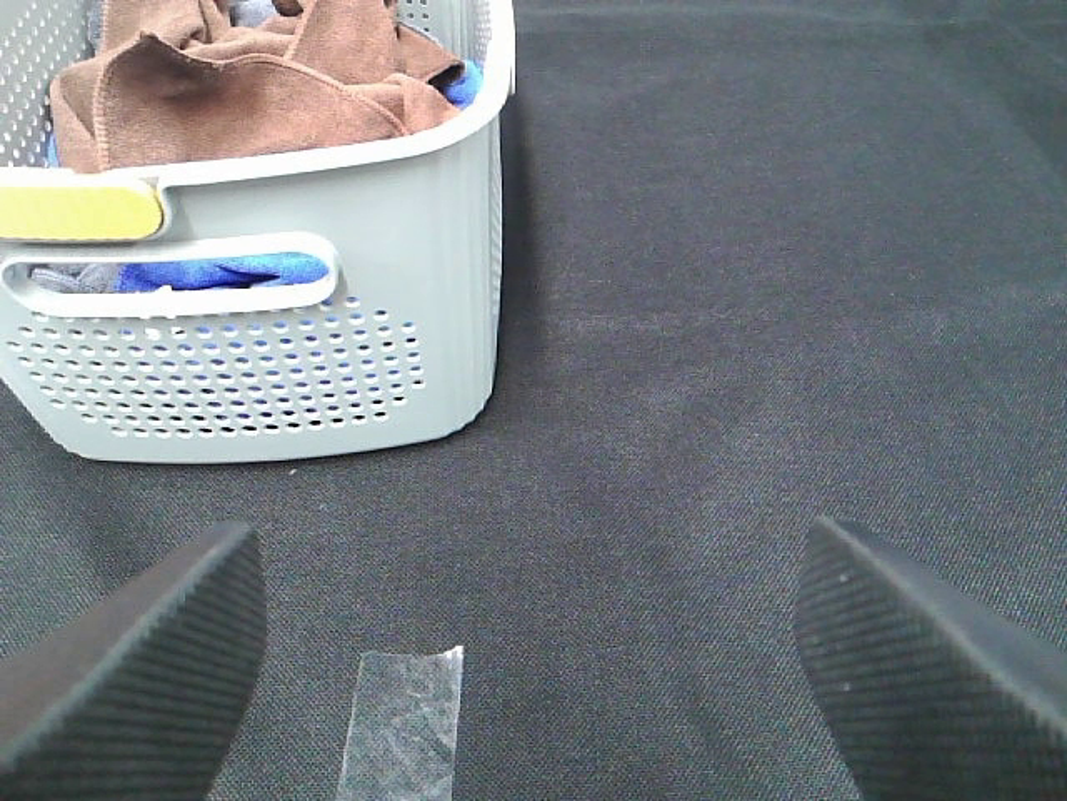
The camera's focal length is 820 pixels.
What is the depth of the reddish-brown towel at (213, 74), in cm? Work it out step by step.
Physical size ≈ 23.8 cm
Edge pixels: (49, 92), (446, 49)
Apparent size = √((446 − 49)² + (92 − 49)²) = 399 px
Distance = focal length × physical size / apparent size = 820 × 23.8 / 399 = 48.9 cm
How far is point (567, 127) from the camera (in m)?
0.62
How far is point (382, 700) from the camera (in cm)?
35.0
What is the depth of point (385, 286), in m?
0.33
